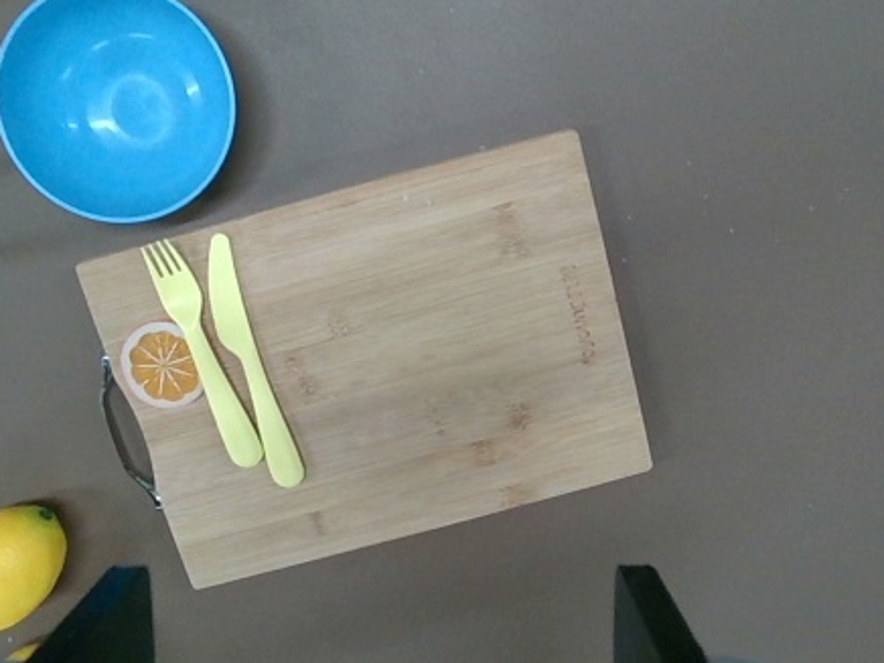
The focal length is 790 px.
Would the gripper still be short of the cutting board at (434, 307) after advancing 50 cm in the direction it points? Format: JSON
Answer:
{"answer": false}
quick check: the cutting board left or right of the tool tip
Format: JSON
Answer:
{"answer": "right"}
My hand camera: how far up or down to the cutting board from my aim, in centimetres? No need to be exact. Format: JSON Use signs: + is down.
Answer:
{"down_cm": -2}
